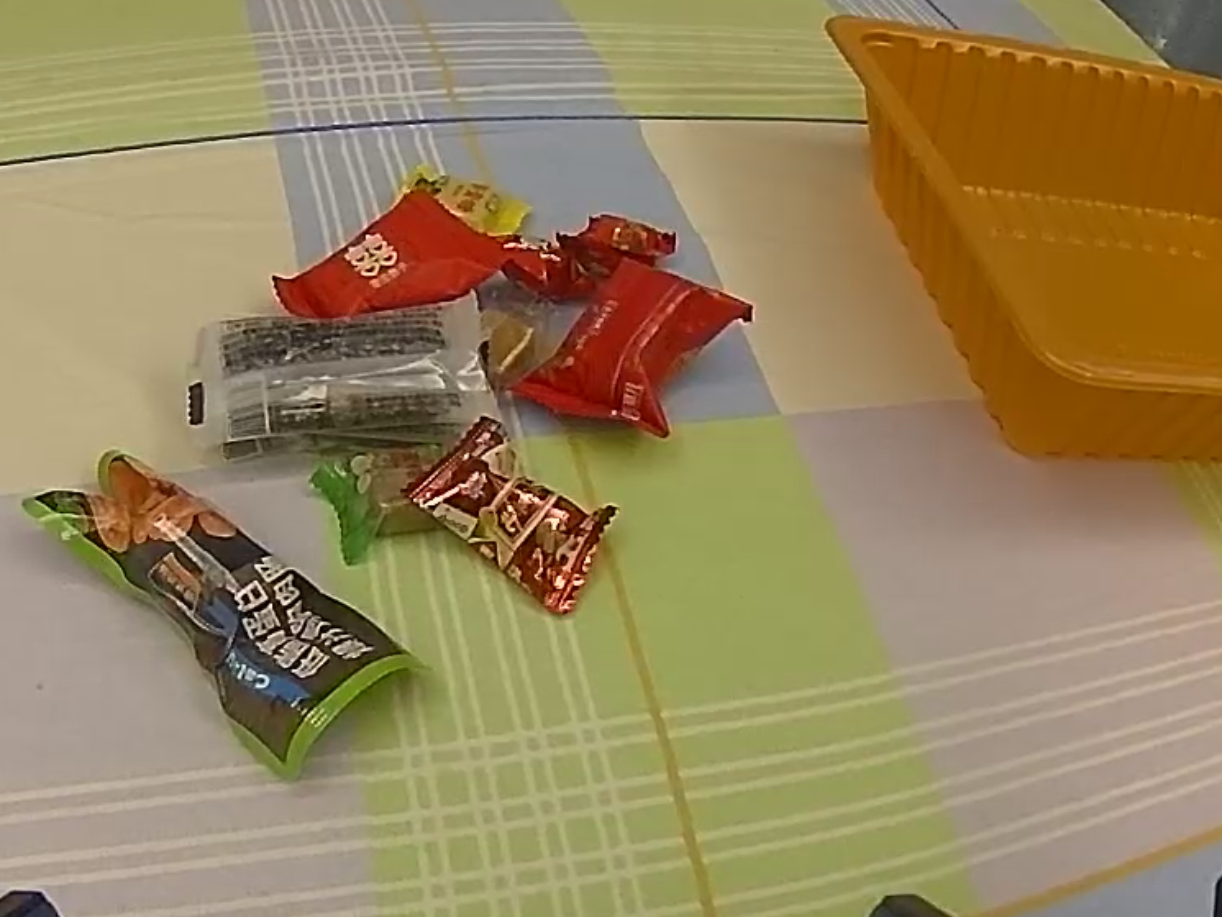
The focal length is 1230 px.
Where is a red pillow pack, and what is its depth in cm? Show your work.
Pixel: (629, 346)
Edge pixels: (581, 421), (686, 278)
Span in the image = √((686 - 581)² + (421 - 278)²) = 177 px
True span ≈ 5.6 cm
Depth = focal length × true span / span in the image = 1230 × 5.6 / 177 = 38.9 cm
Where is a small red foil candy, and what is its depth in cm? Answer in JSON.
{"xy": [517, 519], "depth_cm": 33.1}
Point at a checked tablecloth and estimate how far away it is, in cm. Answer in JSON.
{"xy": [661, 753], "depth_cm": 31.1}
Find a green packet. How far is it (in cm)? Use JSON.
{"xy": [222, 609], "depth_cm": 30.2}
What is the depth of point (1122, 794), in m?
0.312
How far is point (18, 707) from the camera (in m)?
0.302
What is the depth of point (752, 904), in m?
0.288
